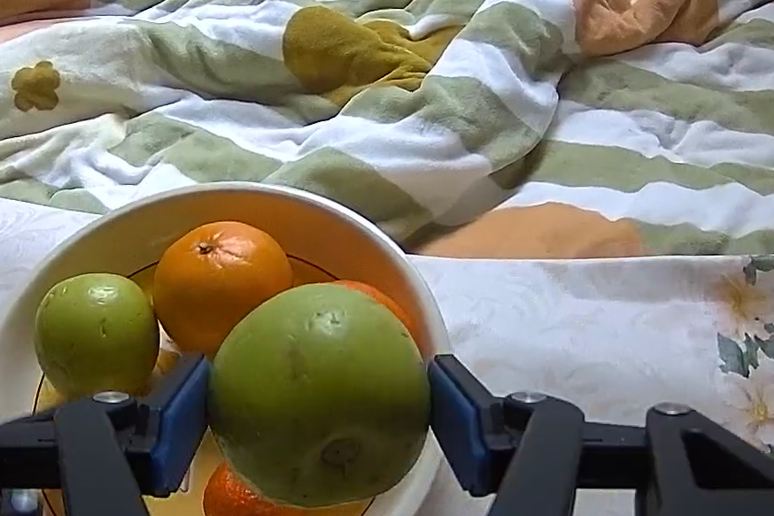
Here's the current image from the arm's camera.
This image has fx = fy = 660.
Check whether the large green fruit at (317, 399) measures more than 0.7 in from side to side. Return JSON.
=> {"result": true}
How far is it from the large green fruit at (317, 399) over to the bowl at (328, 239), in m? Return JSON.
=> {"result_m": 0.171}
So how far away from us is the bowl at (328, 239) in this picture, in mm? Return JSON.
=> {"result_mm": 289}
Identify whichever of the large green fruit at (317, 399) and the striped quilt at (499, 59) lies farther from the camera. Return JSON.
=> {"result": "striped quilt"}
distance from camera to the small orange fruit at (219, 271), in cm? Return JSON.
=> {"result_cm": 25.4}
